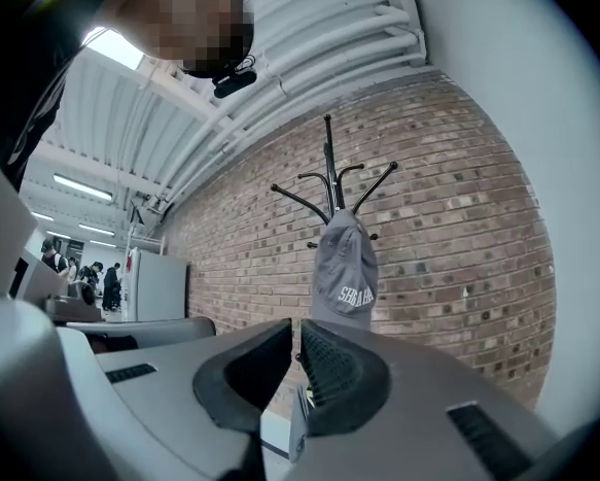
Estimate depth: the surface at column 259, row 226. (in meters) roughly 1.03 meters
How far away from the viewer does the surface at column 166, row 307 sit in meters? roughly 1.16 meters
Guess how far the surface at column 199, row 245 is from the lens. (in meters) roughly 1.47 meters
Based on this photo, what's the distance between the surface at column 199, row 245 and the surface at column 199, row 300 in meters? roughly 0.57 meters
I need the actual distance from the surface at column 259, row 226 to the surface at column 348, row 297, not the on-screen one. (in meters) roughly 0.88 meters
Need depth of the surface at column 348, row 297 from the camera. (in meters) roughly 0.25 meters
